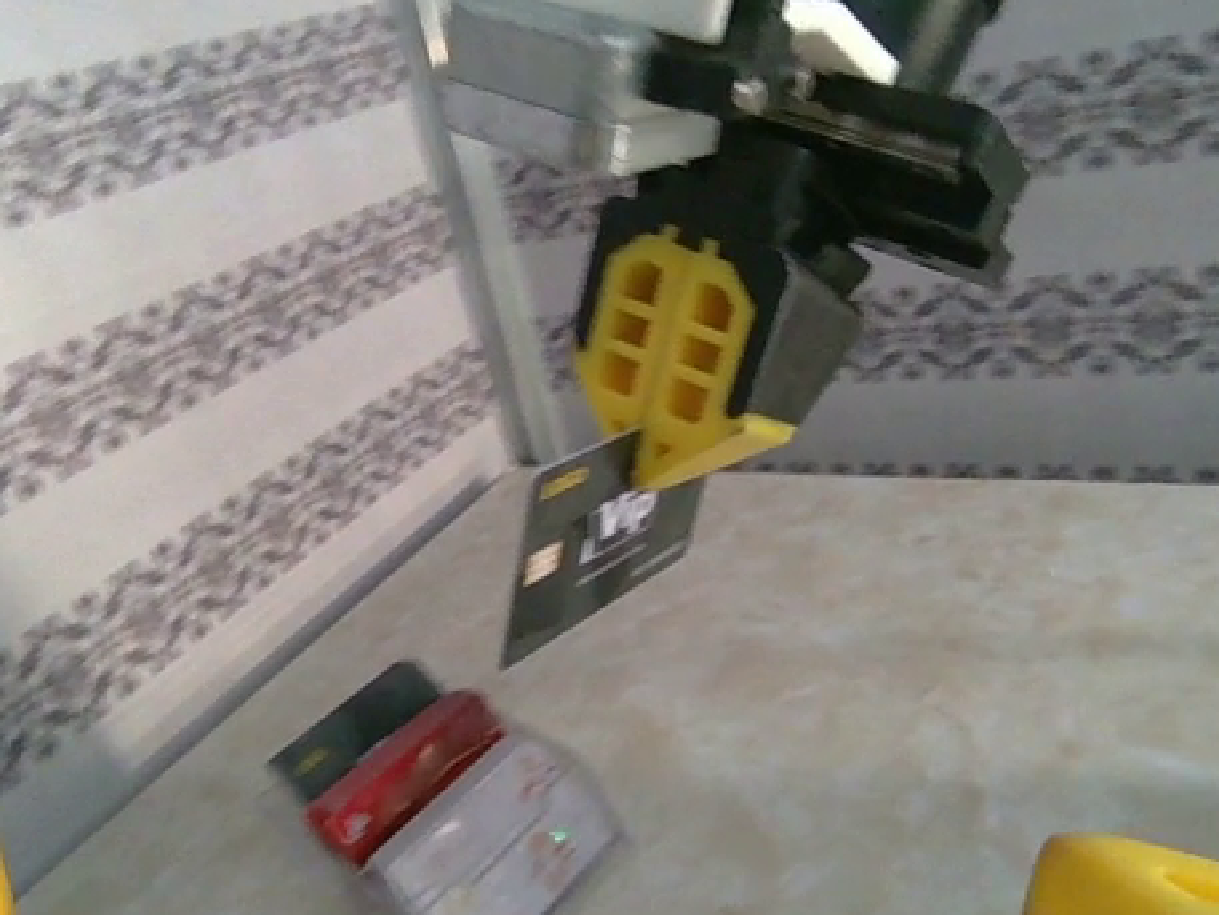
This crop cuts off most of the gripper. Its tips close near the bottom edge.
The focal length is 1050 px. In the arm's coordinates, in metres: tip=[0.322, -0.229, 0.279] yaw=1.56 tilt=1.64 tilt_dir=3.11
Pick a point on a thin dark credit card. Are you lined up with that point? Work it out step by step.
Thin dark credit card: at (598, 550)
Where the gripper would land if lowered vertically: below the picture
Offset right in the picture ≈ 0.010 m
Offset up in the picture ≈ 0.164 m
Picture right, in the arm's axes = (cos(yaw), sin(yaw)) = (cos(1.56), sin(1.56)) = (0.011, 1.000)
Picture up, in the arm's axes = (-sin(yaw), cos(yaw)) = (-1.000, 0.011)
Move = offset right × picture right + offset up × picture up = 0.010 × (0.011, 1.000) + 0.164 × (-1.000, 0.011) = (-0.164, 0.012) m
Target = tip + move = (0.322, -0.229) + (-0.164, 0.012) = (0.158, -0.217) m
Length of the move = √((-0.164)² + 0.012²) = 0.164 m
Lined up (within 0.02 m)? 0.164 ≥ 0.02, so no
